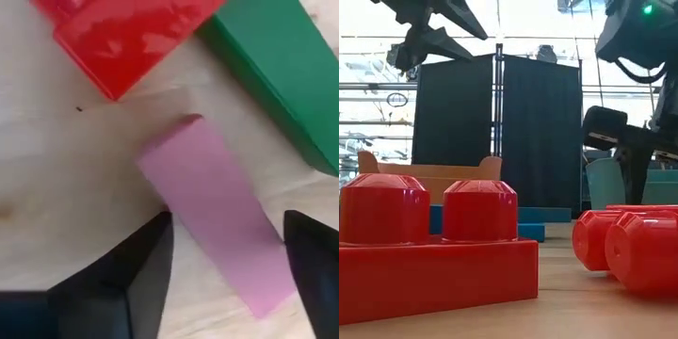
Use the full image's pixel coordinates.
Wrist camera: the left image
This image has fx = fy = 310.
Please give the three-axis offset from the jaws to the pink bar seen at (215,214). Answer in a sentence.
The fingertips will meet the pink bar seen at (215,214) after a gripper-frame move of 4 mm to the left, 10 mm up and 11 mm back.
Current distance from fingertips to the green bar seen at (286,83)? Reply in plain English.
Straight-line range from the fingertips to the green bar seen at (286,83): 51 mm.
